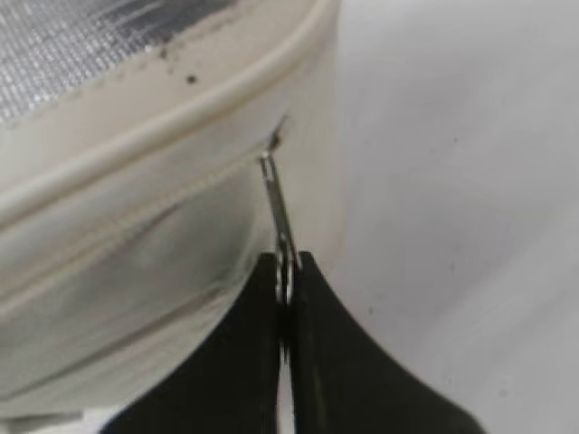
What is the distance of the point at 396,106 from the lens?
0.18 metres

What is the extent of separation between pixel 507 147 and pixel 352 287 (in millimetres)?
77

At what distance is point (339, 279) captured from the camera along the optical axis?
16.2cm

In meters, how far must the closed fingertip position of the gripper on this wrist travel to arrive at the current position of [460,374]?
0.07

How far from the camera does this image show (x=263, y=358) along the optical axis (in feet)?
0.24

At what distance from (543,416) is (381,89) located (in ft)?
0.42

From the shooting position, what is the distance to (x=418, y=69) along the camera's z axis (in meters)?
0.18

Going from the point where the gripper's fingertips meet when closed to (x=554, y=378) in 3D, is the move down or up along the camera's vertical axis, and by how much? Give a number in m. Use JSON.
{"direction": "down", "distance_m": 0.030}

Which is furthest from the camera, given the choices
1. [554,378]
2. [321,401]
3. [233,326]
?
[554,378]

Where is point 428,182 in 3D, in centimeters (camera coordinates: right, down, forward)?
(5.1, -0.7, 16.5)

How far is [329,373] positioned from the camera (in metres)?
0.07

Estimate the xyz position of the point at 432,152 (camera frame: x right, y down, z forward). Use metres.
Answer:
(0.054, -0.018, 0.169)

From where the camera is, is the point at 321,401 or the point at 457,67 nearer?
the point at 321,401

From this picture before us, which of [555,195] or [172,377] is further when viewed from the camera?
[555,195]

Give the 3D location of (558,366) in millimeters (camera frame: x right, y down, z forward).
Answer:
(84, 52, 141)

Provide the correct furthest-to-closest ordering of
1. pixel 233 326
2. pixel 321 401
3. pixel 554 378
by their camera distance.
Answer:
pixel 554 378, pixel 233 326, pixel 321 401

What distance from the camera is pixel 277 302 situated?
0.10 m

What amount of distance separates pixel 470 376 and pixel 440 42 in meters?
0.13

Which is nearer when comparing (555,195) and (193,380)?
(193,380)

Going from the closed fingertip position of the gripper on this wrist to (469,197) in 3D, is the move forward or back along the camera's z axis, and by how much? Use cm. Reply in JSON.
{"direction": "forward", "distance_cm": 4.1}

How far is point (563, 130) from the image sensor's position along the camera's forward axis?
0.17m

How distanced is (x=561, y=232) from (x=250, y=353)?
129 millimetres

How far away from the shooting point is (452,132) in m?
0.17

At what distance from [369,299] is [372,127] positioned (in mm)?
68

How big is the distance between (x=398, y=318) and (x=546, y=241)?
0.06 metres

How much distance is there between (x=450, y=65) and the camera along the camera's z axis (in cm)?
18.2

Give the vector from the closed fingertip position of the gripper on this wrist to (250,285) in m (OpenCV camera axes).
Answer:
(-0.008, -0.006, -0.021)
